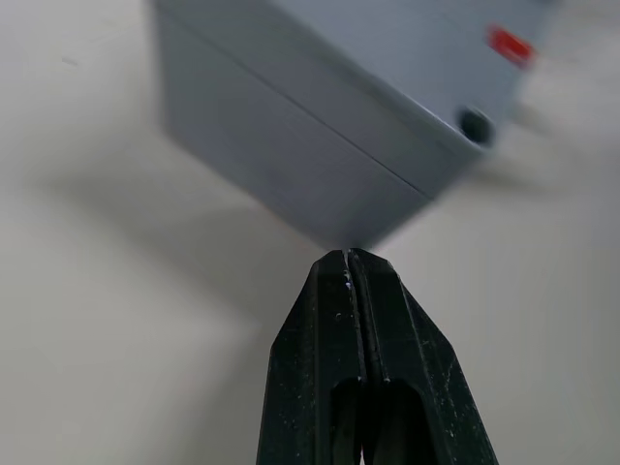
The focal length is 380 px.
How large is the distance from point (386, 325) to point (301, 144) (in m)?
0.040

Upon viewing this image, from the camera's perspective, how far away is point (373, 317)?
65 millimetres

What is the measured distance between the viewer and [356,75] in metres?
0.062

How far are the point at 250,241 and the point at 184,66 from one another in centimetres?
4.8

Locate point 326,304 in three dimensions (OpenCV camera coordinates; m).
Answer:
(0.003, 0.013, 0.068)

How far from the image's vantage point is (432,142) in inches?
2.52

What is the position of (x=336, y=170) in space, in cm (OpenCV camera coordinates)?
(0.6, -1.3, 8.0)

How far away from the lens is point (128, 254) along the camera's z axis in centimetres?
9.5

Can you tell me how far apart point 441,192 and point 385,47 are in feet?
0.090

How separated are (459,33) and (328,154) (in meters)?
0.036

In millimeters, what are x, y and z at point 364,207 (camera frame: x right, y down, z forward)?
(12, -5, 84)

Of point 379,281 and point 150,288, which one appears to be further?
point 150,288

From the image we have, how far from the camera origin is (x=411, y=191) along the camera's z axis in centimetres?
7.4

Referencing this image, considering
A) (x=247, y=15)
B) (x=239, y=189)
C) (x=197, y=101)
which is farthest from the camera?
(x=239, y=189)

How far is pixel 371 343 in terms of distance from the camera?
6.2cm

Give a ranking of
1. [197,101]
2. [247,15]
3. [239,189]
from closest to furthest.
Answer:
[247,15], [197,101], [239,189]

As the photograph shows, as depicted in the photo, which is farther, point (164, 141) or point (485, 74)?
point (164, 141)

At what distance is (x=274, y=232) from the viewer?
0.109 meters

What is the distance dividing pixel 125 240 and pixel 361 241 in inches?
2.34

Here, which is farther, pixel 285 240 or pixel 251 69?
pixel 285 240

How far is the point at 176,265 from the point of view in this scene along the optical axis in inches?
3.85

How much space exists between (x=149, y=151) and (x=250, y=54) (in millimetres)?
54

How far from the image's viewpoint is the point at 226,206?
0.108 m
